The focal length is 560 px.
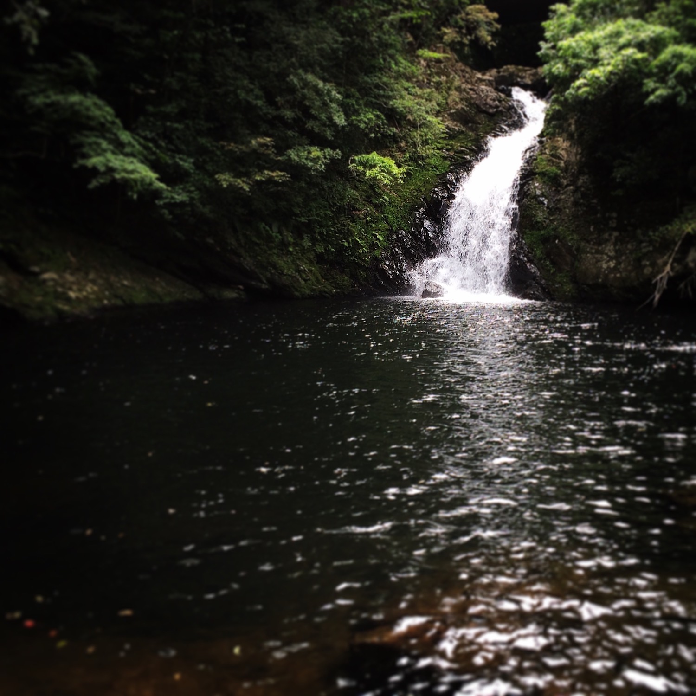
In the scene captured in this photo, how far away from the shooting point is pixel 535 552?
5098 mm

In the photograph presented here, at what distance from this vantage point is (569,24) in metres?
17.2

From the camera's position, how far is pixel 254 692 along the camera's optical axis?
366 centimetres

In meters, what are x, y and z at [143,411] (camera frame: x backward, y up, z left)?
(-8.50, -0.97, 3.14)

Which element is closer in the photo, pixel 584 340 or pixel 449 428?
pixel 449 428

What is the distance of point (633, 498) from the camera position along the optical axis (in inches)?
237

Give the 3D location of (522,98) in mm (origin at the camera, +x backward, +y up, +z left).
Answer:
(-28984, 13017, -9094)

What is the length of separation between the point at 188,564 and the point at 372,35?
22134mm

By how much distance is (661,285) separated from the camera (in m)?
16.4

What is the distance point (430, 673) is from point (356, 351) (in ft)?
30.1

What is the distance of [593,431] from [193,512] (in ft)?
18.0

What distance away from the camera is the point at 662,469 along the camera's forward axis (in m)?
6.62

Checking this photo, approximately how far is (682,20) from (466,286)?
10.5 m

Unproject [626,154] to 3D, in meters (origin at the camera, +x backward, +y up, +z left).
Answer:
(-18.38, 6.41, -9.22)

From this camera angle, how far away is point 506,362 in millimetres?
11516

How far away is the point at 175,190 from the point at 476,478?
13.3m

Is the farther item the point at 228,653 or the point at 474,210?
the point at 474,210

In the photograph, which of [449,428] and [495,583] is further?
[449,428]

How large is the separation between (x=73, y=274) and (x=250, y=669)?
1327 centimetres

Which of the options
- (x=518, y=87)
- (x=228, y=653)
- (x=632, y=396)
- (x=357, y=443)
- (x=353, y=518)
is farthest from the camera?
(x=518, y=87)

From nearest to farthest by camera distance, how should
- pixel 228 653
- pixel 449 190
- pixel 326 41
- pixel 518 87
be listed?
pixel 228 653
pixel 326 41
pixel 449 190
pixel 518 87

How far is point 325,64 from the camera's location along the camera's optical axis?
2000 cm

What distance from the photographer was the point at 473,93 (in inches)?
1105
